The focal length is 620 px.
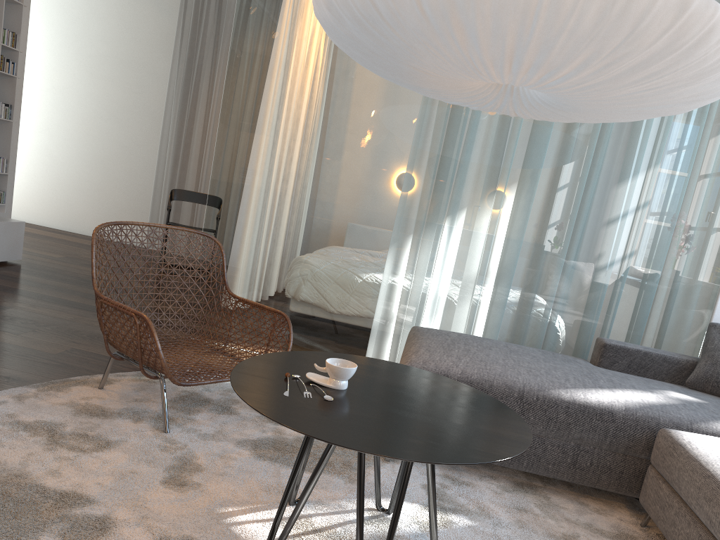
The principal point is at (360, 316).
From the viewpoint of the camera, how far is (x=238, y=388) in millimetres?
1586

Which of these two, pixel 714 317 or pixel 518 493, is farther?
pixel 714 317

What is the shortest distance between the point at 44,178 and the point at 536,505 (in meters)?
6.88

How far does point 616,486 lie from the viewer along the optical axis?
7.82 ft

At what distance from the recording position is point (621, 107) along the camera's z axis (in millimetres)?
2052

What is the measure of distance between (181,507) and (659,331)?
106 inches

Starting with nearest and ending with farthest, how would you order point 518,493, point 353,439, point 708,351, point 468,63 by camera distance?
1. point 353,439
2. point 468,63
3. point 518,493
4. point 708,351

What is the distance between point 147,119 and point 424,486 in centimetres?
599

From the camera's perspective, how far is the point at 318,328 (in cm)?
363

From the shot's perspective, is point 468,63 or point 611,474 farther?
point 611,474

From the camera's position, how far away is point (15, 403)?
7.69 ft

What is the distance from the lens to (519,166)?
11.0 feet

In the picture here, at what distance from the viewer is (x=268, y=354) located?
6.40ft

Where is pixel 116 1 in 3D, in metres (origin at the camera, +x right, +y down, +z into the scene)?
(-2.65, -3.43, 6.75)

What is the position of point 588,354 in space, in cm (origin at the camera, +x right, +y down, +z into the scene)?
(127, 21, 345)

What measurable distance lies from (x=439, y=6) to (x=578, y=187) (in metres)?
1.94

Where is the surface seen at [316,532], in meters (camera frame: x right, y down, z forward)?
(-0.13, 0.65, 1.86)

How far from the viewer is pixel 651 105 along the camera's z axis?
2.00 metres

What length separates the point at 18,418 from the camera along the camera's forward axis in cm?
222

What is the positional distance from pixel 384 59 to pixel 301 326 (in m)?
1.85

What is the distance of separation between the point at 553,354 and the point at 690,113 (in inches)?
56.4

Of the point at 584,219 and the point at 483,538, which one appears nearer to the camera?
the point at 483,538

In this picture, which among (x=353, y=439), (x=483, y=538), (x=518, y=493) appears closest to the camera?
(x=353, y=439)
